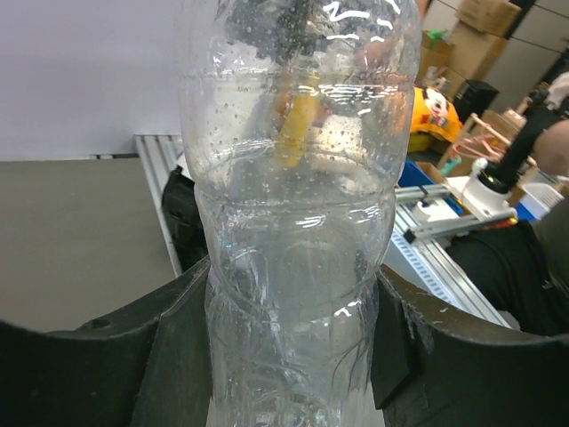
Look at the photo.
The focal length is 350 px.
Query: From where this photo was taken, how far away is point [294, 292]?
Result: It's roughly 10 centimetres from the lens.
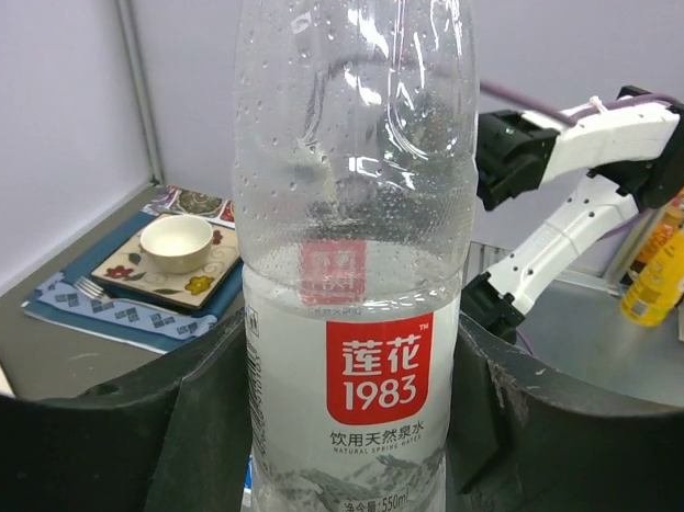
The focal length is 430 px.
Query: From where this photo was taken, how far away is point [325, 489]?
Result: It's roughly 10 centimetres from the lens.
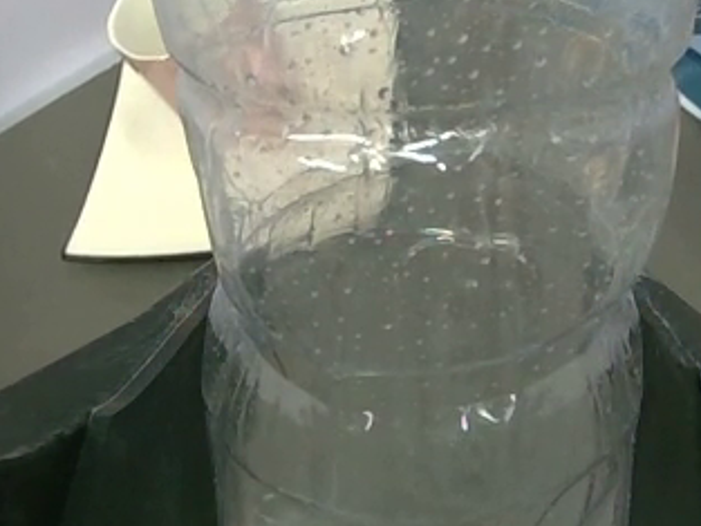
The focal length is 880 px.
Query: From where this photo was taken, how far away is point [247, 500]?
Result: It's roughly 11 centimetres from the lens.
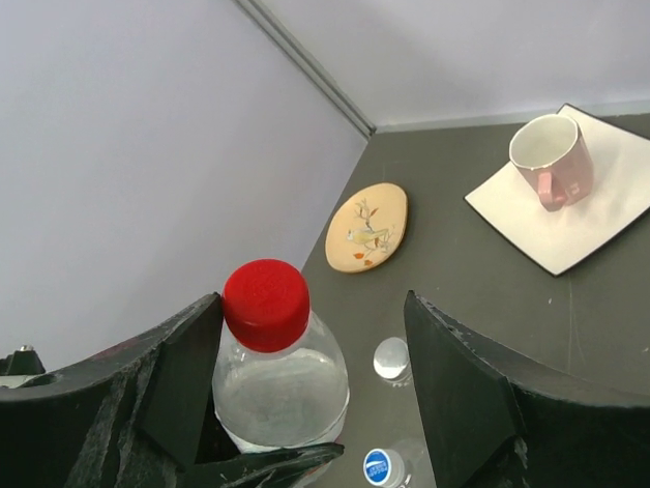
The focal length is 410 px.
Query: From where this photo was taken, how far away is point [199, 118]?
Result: It's roughly 77 centimetres from the lens.
